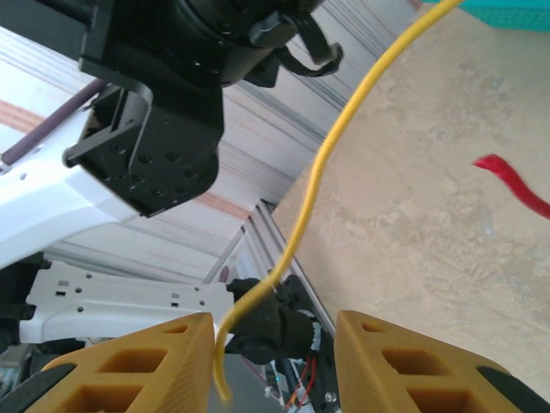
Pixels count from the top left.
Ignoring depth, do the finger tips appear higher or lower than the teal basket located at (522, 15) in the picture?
lower
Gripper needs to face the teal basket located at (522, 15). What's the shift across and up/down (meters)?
0.250 m right and 0.090 m up
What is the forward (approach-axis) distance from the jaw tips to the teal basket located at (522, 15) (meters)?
0.330 m
